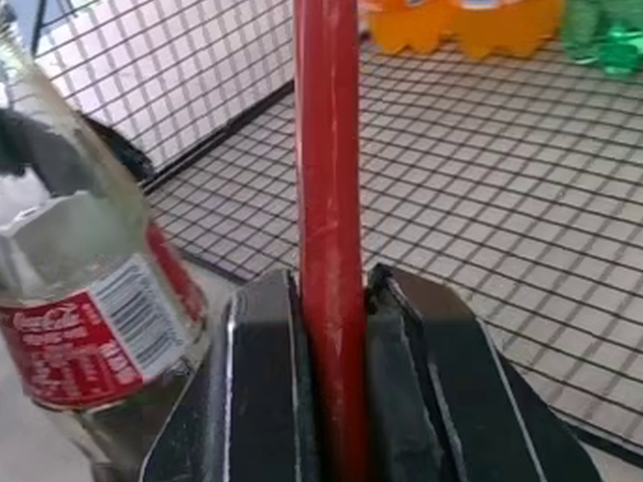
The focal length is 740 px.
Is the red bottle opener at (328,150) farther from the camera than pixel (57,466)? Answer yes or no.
No
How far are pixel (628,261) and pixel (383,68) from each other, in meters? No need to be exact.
0.22
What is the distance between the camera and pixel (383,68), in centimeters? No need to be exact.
45
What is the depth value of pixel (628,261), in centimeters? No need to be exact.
28
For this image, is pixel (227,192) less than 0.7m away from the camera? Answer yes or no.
Yes
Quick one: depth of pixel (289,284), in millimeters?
84
